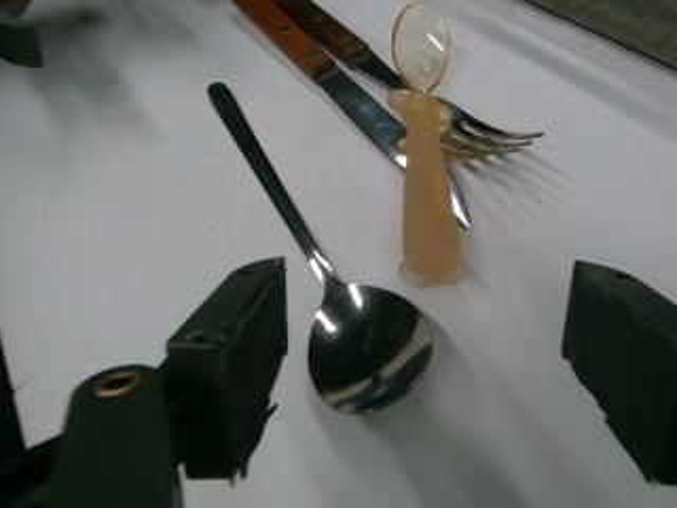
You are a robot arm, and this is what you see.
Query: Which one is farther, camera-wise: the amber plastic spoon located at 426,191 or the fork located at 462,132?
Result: The fork is farther.
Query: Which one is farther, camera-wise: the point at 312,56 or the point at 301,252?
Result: The point at 312,56 is farther.
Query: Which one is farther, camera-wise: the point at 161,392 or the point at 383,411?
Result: The point at 383,411 is farther.
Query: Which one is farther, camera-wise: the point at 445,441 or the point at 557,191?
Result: The point at 557,191 is farther.
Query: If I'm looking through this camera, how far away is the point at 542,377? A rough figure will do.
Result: Roughly 12 cm.
